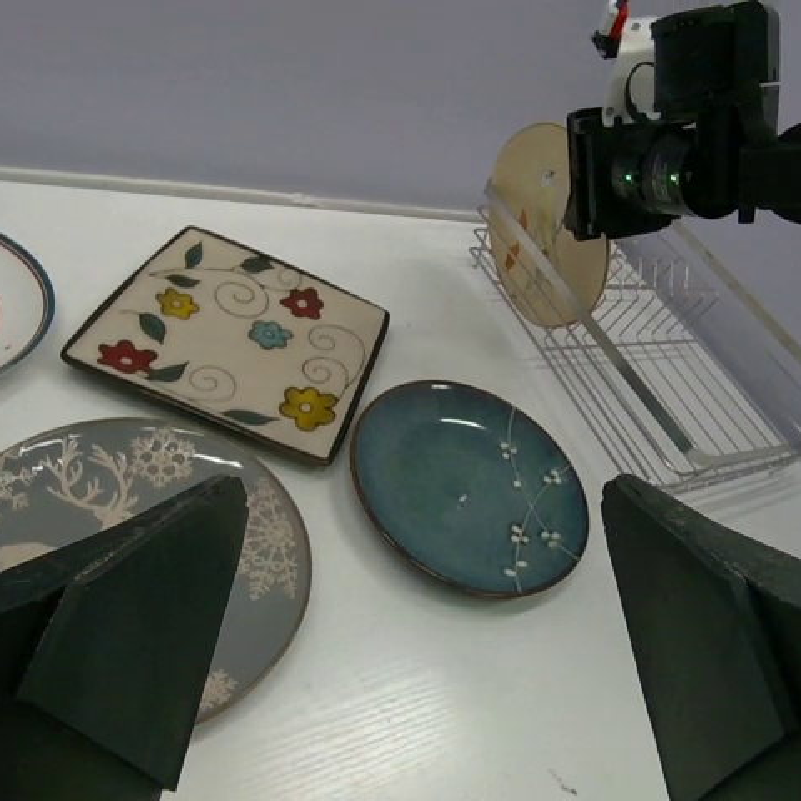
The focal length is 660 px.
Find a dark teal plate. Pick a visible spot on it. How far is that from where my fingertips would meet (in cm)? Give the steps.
Where the fingertips would meet: at (423, 481), depth ≈ 14.9 cm
Dark teal plate: at (464, 483), depth ≈ 55.0 cm
Forward = object depth - fingertip depth = 55.0 - 14.9 = 40.1 cm
Right of the fingertips ≈ 1.9 cm
Down from the fingertips ≈ 4.5 cm
Distance = √(forward² + right² + down²) = √(40.1² + 1.9² + 4.5²) = 40.4 cm
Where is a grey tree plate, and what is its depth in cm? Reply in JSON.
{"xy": [79, 479], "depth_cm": 41.5}
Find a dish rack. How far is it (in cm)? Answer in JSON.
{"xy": [698, 392], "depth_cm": 81.0}
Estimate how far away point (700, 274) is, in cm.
95.8
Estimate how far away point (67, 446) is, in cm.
42.2
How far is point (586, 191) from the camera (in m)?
0.501
